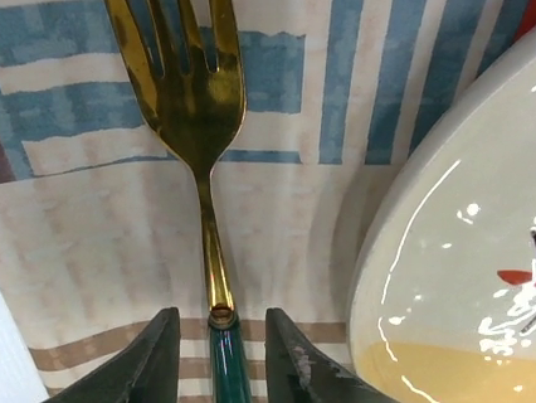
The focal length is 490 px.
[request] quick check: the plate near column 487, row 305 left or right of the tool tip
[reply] right
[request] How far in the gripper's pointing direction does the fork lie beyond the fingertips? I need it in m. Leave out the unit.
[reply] 0.013
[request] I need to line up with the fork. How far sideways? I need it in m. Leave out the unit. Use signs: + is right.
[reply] -0.005
